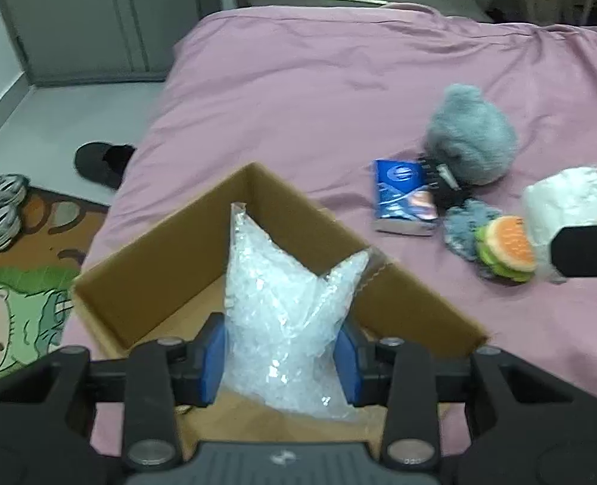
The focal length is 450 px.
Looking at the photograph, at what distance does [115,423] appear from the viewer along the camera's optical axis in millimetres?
286

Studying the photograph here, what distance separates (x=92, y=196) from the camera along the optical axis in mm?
1048

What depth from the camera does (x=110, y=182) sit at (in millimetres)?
1043

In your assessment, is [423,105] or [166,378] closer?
[166,378]

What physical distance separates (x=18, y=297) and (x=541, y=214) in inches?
40.55

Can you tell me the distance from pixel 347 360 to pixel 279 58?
487 mm

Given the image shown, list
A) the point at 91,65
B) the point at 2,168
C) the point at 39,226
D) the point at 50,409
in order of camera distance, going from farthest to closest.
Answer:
the point at 91,65
the point at 2,168
the point at 39,226
the point at 50,409

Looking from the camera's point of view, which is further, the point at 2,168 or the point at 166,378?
the point at 2,168

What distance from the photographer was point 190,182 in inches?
16.57

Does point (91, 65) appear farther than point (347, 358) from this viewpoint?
Yes

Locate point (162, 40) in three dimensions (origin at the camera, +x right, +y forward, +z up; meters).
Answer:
(-0.422, 1.241, 0.630)

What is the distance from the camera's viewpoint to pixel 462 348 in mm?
249

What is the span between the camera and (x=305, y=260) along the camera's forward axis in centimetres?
33.7

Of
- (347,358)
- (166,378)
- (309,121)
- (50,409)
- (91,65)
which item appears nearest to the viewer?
(50,409)

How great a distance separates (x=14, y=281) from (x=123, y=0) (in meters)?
0.88

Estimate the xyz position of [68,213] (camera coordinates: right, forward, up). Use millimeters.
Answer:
(-581, 1015, 69)

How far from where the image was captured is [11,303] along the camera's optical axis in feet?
2.81

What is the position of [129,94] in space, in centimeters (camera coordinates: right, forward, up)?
(-54.7, 131.1, 47.7)

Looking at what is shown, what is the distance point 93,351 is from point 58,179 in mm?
957

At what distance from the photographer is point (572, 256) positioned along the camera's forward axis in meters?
0.14

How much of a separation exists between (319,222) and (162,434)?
0.23 meters

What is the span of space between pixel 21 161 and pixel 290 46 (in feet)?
3.35

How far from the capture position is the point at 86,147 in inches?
42.32
